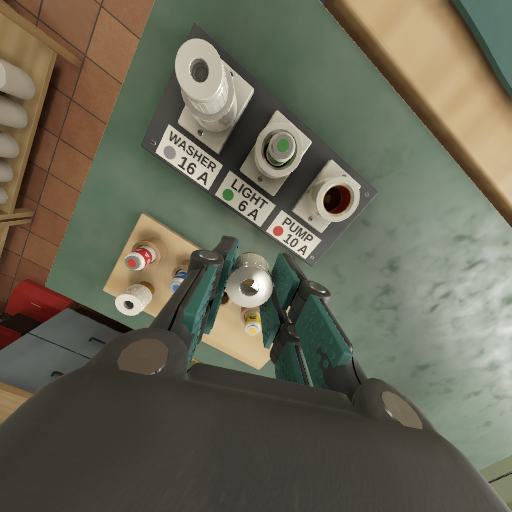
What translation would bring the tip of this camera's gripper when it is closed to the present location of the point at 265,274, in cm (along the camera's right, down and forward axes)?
(1.1, -0.8, -0.6)

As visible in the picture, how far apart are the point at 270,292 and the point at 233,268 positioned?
3.1 centimetres

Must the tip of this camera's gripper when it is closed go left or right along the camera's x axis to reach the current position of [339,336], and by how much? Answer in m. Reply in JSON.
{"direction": "right", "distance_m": 0.033}

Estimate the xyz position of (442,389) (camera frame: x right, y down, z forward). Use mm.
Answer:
(386, 276, 372)

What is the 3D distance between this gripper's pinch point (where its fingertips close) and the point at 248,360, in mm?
255

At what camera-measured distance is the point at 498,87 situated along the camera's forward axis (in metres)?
0.19

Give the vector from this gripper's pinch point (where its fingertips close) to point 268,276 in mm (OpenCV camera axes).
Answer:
(13, -7, -6)

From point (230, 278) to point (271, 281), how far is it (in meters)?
0.03

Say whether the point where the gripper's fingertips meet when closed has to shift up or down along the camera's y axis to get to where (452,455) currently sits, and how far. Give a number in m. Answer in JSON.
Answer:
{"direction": "down", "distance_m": 0.016}

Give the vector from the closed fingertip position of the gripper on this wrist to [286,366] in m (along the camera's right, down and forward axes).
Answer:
(0.019, 0.033, -0.040)

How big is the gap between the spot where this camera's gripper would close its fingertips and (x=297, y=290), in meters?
0.04

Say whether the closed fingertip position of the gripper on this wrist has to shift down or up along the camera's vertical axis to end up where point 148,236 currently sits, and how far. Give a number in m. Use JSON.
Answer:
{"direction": "up", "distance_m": 0.047}

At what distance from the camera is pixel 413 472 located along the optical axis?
0.03 m

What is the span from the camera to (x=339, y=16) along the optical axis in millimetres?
180

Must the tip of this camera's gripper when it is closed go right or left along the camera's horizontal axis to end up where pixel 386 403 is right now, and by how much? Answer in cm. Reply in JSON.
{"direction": "right", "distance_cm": 3.4}

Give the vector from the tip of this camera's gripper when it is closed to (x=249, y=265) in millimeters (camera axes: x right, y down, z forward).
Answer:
(0, -14, -8)

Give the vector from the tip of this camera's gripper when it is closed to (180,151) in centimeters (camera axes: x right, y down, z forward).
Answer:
(-7.8, -13.4, 6.8)

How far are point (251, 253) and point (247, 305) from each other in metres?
0.04

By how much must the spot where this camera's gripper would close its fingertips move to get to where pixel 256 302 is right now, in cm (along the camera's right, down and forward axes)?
(0.5, 1.3, 0.1)

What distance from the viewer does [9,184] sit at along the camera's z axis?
2.903ft
